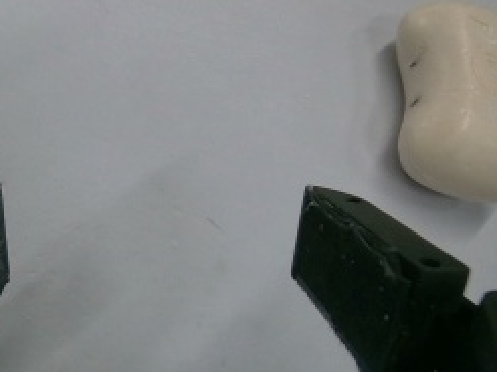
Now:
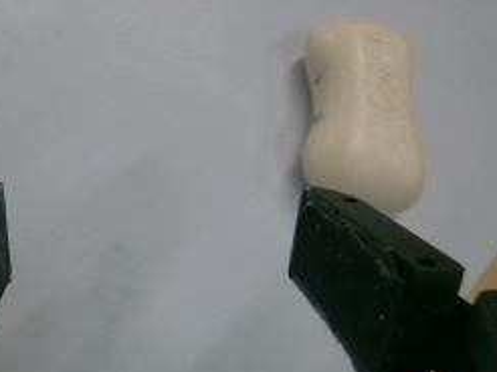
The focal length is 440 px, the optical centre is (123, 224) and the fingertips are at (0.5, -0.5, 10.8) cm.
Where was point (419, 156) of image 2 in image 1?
out of view
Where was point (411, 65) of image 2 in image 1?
out of view
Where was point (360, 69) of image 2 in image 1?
[467, 52]
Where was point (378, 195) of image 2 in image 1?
[487, 180]
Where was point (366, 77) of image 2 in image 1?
[474, 60]
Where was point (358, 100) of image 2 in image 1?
[467, 82]
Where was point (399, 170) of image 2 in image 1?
out of view
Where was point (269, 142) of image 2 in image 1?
[360, 126]
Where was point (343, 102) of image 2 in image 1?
[447, 85]
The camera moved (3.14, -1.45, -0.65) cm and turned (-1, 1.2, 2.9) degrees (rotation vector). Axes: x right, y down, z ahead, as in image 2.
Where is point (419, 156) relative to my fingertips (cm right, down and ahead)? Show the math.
Same point in image 1: out of view, so can't triangulate
Depth by eye ≈ 17.3 cm
Right of the camera = (x - centre x) × depth / focal length = (419 - 123) × 17.3 / 440 = 11.6 cm
Down from the camera = (y - centre y) × depth / focal length = (156 - 224) × 17.3 / 440 = -2.7 cm
Offset = (right, down, depth) - fingertips = (11.6, -2.7, 17.3) - (0.5, -0.5, 10.8) = (11.1, -2.2, 6.5) cm
Would closing now pinch that exact spot? no
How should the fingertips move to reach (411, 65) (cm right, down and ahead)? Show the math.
Same point in image 1: out of view, so can't triangulate
Depth by eye ≈ 19.2 cm
Right of the camera = (x - centre x) × depth / focal length = (411 - 123) × 19.2 / 440 = 12.6 cm
Down from the camera = (y - centre y) × depth / focal length = (65 - 224) × 19.2 / 440 = -6.9 cm
Offset = (right, down, depth) - fingertips = (12.6, -6.9, 19.2) - (0.5, -0.5, 10.8) = (12.1, -6.4, 8.4) cm
Would closing now pinch that exact spot? no
